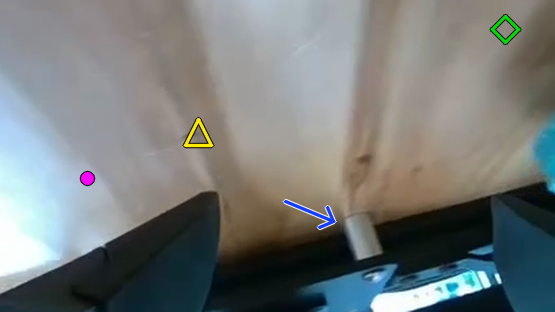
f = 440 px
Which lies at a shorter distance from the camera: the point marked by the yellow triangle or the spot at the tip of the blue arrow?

The point marked by the yellow triangle

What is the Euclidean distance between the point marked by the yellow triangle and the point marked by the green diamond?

8.0 centimeters

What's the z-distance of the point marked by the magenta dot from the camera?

12.1 centimeters

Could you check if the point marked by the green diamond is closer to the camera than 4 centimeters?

No

